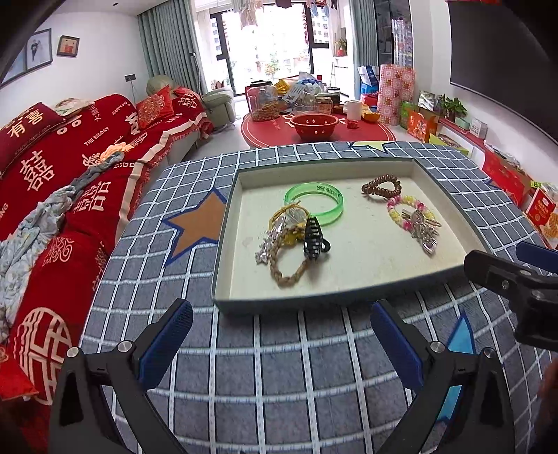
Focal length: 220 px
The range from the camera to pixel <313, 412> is 121 mm.
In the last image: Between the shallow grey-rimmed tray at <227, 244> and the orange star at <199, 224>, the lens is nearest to the shallow grey-rimmed tray.
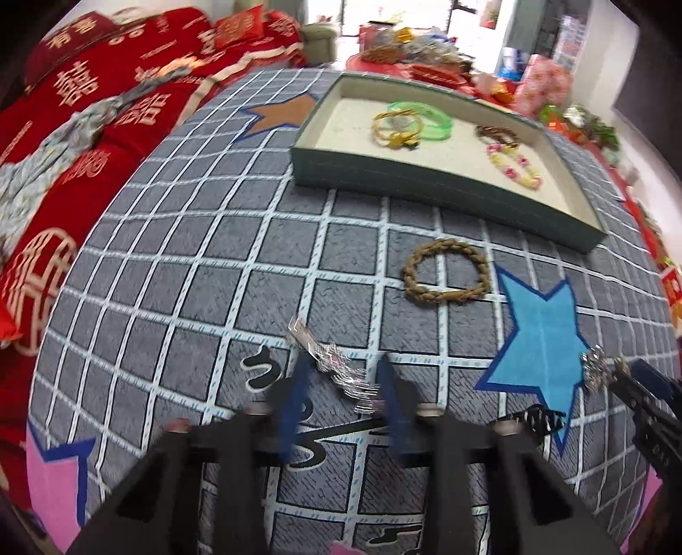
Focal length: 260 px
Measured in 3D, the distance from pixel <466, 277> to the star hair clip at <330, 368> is 101 mm.
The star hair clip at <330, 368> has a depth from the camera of 126 mm.
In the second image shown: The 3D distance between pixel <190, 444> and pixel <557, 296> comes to 236 mm.
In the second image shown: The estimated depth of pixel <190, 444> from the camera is 61 mm.
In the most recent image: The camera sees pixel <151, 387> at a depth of 115 mm.
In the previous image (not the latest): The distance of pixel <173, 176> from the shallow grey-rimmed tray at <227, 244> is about 288 mm.
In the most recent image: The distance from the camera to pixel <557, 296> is 154 mm.
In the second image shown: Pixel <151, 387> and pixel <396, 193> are 206 mm apart.
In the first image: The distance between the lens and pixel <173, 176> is 405 mm.
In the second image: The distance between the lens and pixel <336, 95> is 256 mm.
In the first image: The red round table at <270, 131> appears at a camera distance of 862 mm.
